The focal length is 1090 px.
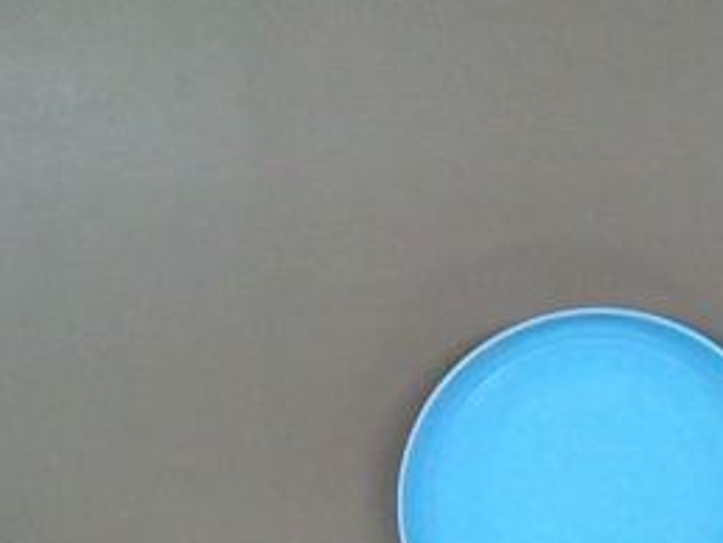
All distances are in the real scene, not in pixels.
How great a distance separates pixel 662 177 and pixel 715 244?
4.2 centimetres

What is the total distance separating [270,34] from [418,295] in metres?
0.145

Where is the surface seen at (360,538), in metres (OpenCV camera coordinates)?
(-0.001, 0.140, 0.562)

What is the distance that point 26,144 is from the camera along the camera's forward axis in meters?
0.585

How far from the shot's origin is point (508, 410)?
540 mm

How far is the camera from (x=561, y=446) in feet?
1.758

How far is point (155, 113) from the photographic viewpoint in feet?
1.881

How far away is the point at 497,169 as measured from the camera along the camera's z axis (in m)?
0.545

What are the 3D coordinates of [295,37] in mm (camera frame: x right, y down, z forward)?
(-29, -112, 560)

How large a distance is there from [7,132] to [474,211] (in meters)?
0.236

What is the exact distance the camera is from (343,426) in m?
0.562

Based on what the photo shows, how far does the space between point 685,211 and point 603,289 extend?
0.056 meters

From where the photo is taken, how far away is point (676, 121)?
529 mm

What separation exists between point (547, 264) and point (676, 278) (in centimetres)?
6.5

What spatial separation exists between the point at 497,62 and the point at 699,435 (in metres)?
0.209

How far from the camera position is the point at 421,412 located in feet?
1.818

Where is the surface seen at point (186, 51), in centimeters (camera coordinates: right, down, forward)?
(-8.2, -10.5, 57.0)

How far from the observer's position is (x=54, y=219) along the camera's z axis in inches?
22.99
